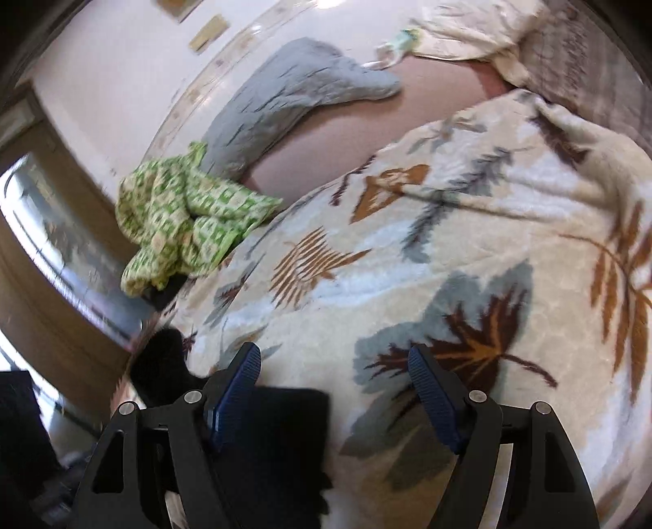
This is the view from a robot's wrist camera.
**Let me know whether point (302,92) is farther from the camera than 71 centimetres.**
no

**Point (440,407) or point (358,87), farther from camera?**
My answer is point (358,87).

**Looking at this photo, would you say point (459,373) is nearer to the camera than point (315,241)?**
yes

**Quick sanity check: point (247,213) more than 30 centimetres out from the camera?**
yes

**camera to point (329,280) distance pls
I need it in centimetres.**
About 27.3 centimetres from the camera.

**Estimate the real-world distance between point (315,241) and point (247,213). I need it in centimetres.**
About 28.7 centimetres, straight-line.

